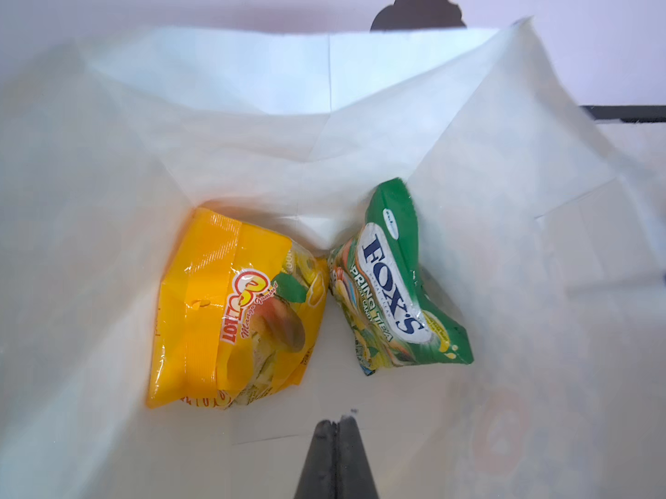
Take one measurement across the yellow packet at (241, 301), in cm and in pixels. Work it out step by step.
Physical size ≈ 11.9 cm
Edge pixels: (212, 406), (262, 228)
Size in pixels = sqrt((262 - 212)^2 + (406 - 228)^2) = 185 px
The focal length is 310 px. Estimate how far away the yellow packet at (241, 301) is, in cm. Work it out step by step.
Distance = focal length * physical size / size in pixels = 310 * 11.9 / 185 = 19.9 cm
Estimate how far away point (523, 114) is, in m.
0.113
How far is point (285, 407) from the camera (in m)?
0.316
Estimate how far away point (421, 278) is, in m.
0.245
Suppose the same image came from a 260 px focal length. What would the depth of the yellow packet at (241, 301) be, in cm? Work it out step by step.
Distance = focal length * physical size / size in pixels = 260 * 11.9 / 185 = 16.7 cm
